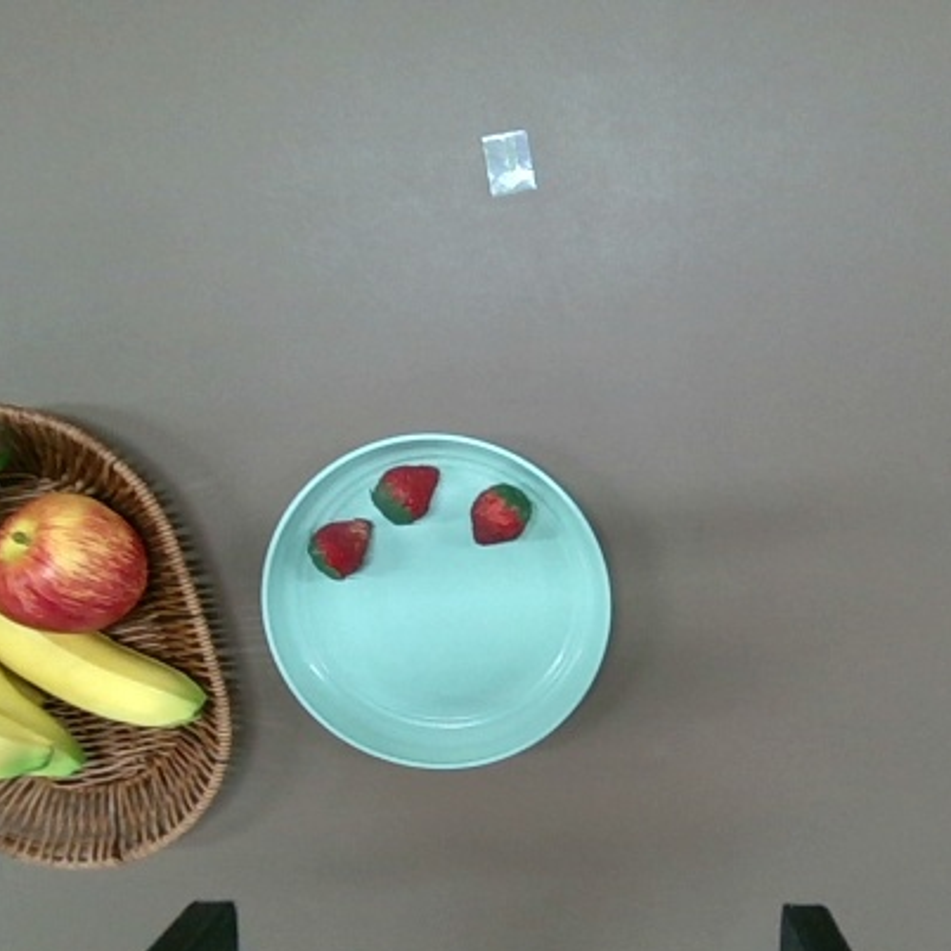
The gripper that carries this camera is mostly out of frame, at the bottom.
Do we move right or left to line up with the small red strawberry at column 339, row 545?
Left.
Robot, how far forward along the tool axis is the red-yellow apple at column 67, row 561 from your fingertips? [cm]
30.1 centimetres.
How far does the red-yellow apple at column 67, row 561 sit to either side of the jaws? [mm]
Left: 245 millimetres.
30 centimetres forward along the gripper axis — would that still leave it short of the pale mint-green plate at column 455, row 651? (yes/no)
Yes.
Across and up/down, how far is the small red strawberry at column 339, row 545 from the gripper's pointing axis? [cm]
Left: 11.8 centimetres; up: 5.0 centimetres.
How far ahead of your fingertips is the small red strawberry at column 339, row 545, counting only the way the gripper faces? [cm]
34.7 centimetres.
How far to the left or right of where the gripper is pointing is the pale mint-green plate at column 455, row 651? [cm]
Left: 5.9 centimetres.
